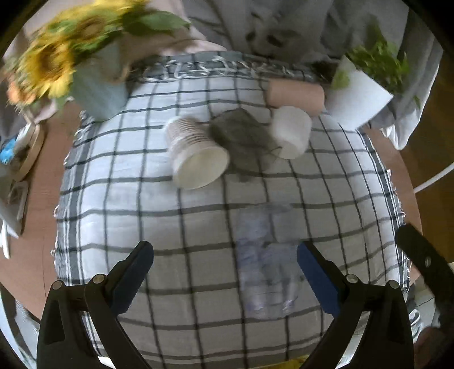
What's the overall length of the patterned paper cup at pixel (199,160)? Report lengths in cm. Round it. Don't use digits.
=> nine centimetres
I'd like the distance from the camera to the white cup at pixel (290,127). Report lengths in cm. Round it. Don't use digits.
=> twenty-two centimetres
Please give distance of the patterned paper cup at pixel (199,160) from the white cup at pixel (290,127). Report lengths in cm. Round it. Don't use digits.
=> fourteen centimetres
